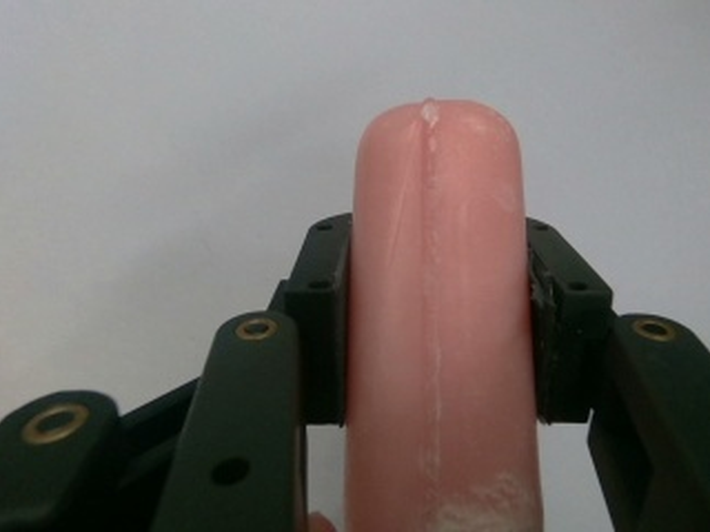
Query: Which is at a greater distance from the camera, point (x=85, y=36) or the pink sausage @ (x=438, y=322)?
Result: point (x=85, y=36)
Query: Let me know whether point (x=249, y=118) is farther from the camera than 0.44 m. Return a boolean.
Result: False
